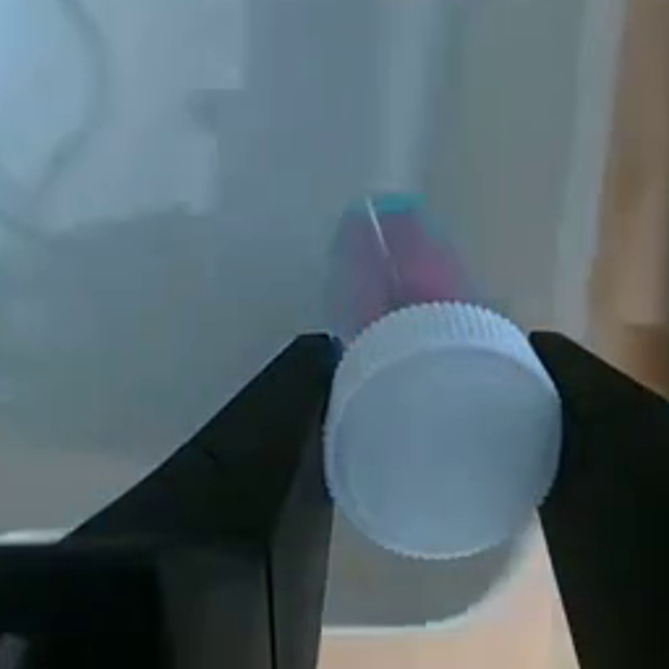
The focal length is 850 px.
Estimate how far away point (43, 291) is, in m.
0.20
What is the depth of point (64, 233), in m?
0.20
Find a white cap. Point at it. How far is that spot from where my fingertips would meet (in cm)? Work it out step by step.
Where the fingertips would meet: at (447, 372), depth ≈ 10.9 cm
White cap: at (442, 422), depth ≈ 8.5 cm
Ahead = object depth − fingertip depth = 8.5 − 10.9 = -2.4 cm
Right of the fingertips ≈ -0.3 cm
Down from the fingertips ≈ 0.1 cm
Total distance = √(ahead² + right² + down²) = √((-2.4)² + (-0.3)² + 0.1²) = 2.4 cm
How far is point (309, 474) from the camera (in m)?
0.07
